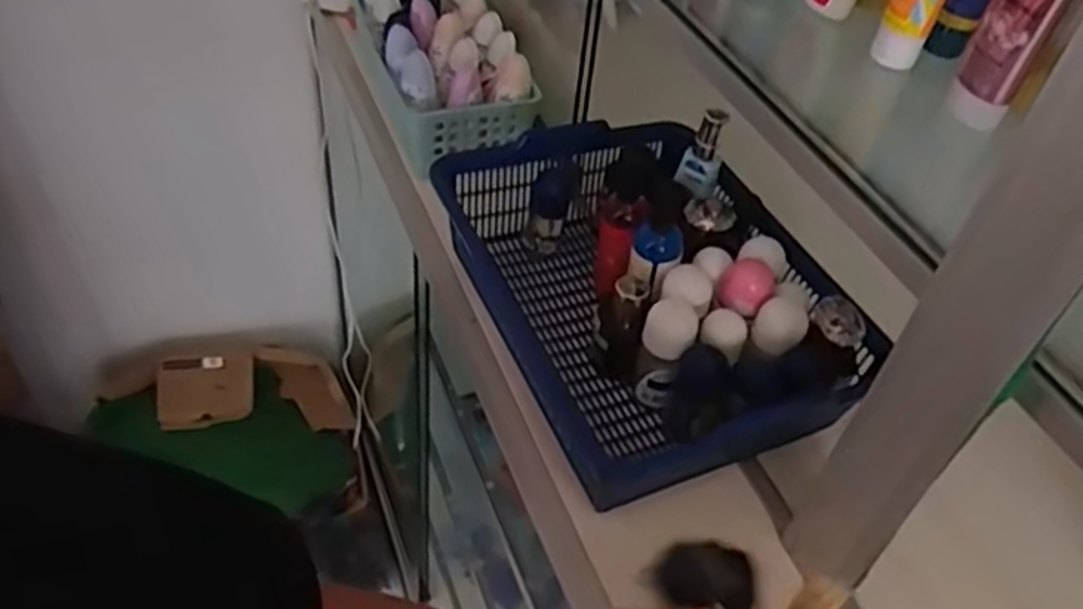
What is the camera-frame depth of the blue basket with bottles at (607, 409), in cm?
68.0
